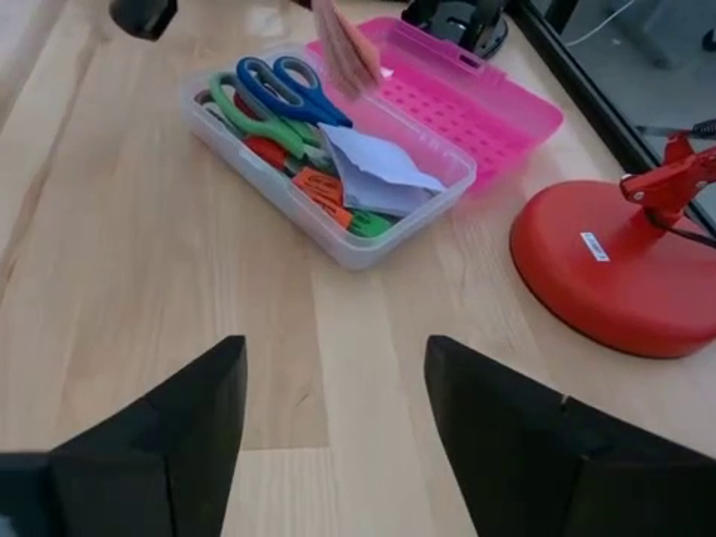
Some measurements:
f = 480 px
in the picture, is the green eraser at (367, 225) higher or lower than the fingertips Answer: In the picture, the green eraser at (367, 225) appears higher than the fingertips.
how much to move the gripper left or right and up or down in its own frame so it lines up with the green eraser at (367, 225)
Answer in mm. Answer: Go 40 mm to the right and 27 mm down.
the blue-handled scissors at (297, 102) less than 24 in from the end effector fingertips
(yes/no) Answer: yes
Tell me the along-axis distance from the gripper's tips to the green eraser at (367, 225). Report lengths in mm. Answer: Approximately 206 mm.
